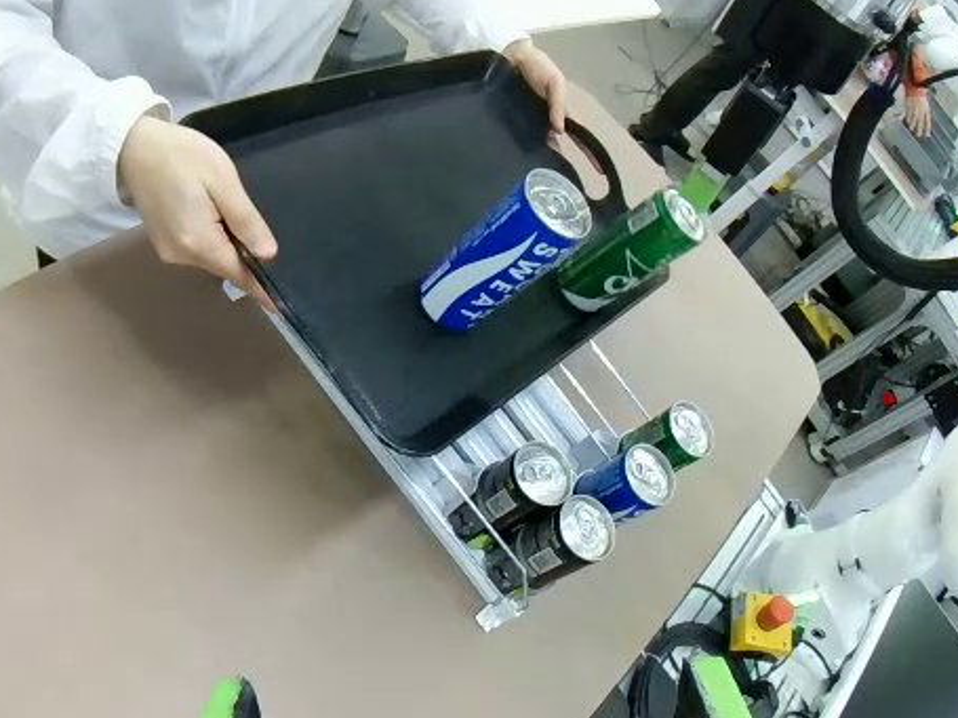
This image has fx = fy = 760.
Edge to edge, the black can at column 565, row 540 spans 4.7 centimeters.
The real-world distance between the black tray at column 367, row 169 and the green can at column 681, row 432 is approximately 34.0 centimeters.
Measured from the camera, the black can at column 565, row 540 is 54.7 centimeters away.
